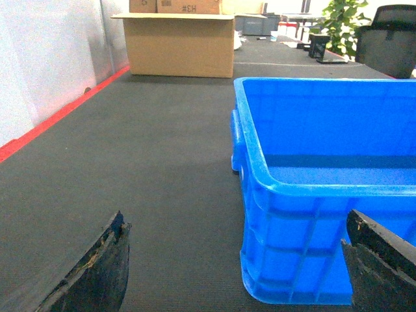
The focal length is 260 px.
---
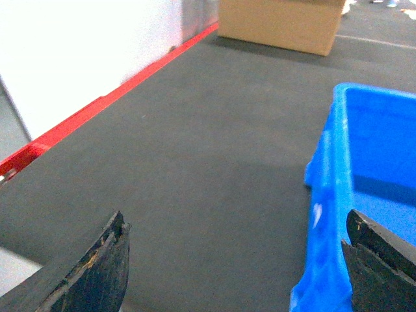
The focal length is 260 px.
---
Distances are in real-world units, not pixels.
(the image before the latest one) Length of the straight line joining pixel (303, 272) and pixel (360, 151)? approx 37.4 centimeters
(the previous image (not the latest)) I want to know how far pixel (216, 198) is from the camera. Roughly 44.7 centimeters from the viewpoint.
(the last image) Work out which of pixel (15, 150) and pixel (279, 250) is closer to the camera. Closer: pixel (279, 250)
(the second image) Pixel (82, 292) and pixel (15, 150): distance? Somewhere around 51.8 centimeters.
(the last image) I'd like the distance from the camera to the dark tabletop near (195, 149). 53.3 centimeters from the camera.
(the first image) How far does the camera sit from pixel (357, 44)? Somewhere near 205.0 centimeters.
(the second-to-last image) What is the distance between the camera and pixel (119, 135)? Maybe 65.9 centimeters.
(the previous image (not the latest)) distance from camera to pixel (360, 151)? Pixel (360, 151) sits about 54.2 centimeters away.
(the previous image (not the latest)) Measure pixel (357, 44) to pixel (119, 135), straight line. That's roughly 212.7 centimeters.
